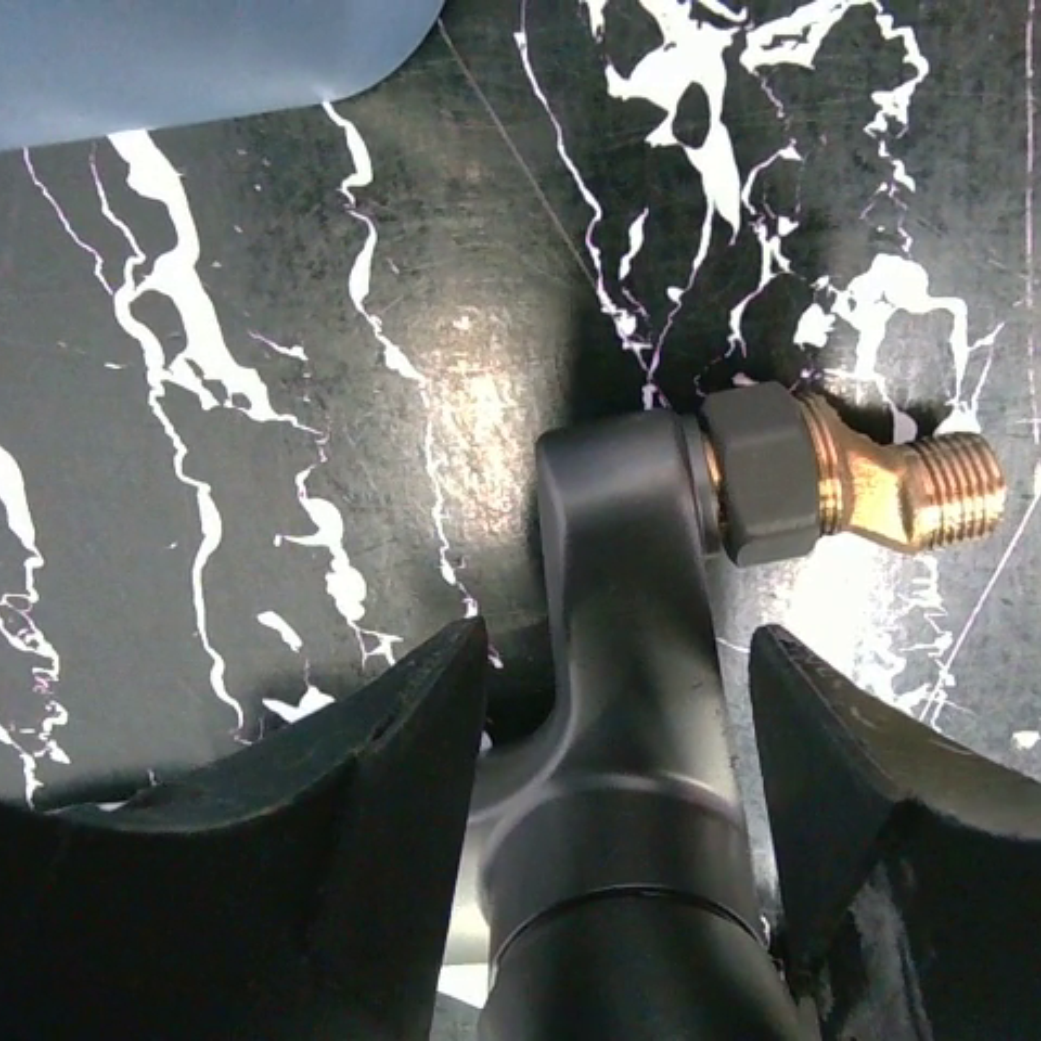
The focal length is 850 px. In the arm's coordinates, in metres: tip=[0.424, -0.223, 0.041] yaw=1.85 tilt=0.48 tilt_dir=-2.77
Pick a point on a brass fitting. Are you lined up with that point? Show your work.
Brass fitting: at (931, 493)
Going straight down, the gripper lands at: (616, 638)
Offset right in the picture ≈ 0.052 m
Offset up in the picture ≈ 0.027 m
Picture right, in the arm's axes = (cos(yaw), sin(yaw)) = (cos(1.85), sin(1.85)) = (-0.276, 0.961)
Picture up, in the arm's axes = (-sin(yaw), cos(yaw)) = (-0.961, -0.276)
Move = offset right × picture right + offset up × picture up = 0.052 × (-0.276, 0.961) + 0.027 × (-0.961, -0.276) = (-0.040, 0.043) m
New position = tip + move = (0.424, -0.223) + (-0.040, 0.043) = (0.384, -0.180) m
Length of the move = √((-0.040)² + 0.043²) = 0.059 m
Lined up (within 0.02 m)? 0.059 ≥ 0.02, so no
